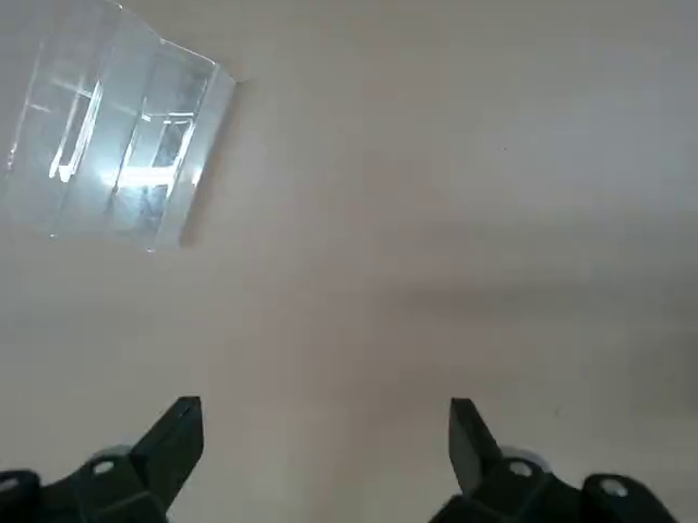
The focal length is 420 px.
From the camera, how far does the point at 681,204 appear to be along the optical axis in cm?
56.7

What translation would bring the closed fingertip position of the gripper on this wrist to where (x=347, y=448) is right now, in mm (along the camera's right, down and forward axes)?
(3, 217, 467)

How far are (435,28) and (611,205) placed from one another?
0.330 meters

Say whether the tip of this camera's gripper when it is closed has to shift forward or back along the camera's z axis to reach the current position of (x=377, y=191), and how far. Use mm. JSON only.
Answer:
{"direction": "forward", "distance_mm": 408}

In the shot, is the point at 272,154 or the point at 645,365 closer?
the point at 272,154

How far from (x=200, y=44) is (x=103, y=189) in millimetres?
227

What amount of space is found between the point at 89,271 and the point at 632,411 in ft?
2.619

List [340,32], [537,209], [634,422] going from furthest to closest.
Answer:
[634,422]
[537,209]
[340,32]

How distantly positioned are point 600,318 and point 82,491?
64.7 cm

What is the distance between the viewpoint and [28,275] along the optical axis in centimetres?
58.1

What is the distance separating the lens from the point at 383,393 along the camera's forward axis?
1.999 feet

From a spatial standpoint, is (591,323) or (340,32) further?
(591,323)

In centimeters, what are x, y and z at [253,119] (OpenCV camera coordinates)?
(-12.7, -19.3, 54.9)

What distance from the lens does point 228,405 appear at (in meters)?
0.613

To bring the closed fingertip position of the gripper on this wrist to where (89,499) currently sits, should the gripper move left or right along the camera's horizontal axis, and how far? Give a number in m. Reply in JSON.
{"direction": "left", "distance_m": 0.046}

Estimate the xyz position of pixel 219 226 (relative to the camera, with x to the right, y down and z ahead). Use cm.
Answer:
(-17.7, -5.6, 57.1)

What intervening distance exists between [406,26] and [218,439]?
626mm

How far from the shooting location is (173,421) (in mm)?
125

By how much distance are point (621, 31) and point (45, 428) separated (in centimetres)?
96.2

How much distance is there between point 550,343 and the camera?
0.597m

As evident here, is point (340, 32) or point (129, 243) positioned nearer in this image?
point (340, 32)

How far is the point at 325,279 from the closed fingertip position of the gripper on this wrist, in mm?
429

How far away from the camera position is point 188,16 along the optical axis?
529mm

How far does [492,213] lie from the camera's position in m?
0.569

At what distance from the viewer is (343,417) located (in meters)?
0.615

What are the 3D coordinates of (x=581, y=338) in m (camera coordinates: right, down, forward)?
(0.327, 0.100, 0.596)

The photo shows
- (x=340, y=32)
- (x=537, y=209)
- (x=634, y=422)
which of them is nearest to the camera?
(x=340, y=32)
